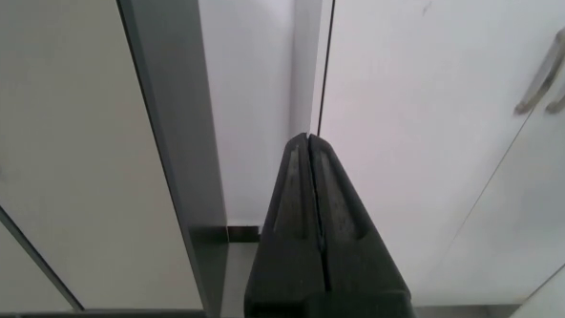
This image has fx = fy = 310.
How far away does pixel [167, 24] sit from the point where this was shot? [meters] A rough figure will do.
0.38 meters
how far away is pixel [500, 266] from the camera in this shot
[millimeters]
538 millimeters
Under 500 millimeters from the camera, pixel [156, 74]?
yes
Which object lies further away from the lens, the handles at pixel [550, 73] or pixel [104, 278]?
pixel [104, 278]
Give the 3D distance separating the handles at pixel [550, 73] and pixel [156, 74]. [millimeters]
415 millimeters
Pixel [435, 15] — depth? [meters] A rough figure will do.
0.28 meters
